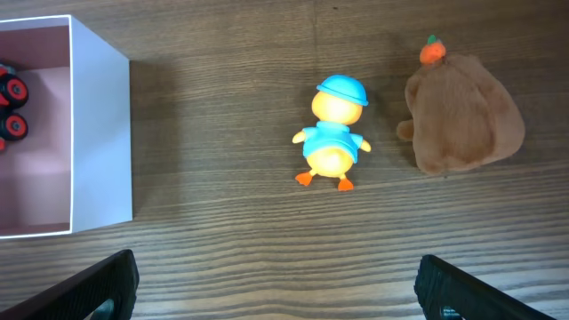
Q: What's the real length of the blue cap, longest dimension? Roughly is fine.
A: Roughly 4 centimetres.
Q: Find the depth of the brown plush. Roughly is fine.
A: Roughly 24 centimetres.
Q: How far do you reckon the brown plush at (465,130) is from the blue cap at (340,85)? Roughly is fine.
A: Roughly 11 centimetres.
